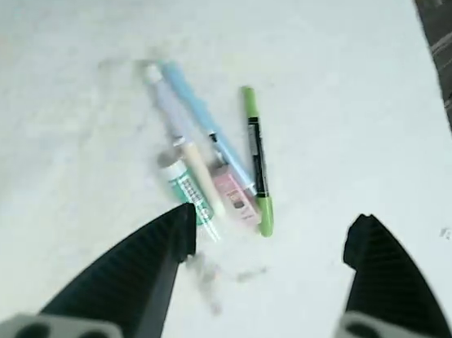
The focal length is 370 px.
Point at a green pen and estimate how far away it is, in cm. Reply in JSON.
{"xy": [263, 200], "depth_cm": 35.0}
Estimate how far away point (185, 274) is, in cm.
32.8
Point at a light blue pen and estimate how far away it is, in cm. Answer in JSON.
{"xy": [171, 72], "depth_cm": 31.1}
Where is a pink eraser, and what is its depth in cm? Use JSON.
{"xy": [229, 188], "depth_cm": 33.3}
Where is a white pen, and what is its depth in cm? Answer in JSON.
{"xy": [164, 94], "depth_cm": 30.9}
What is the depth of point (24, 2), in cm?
26.2
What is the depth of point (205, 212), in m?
0.328
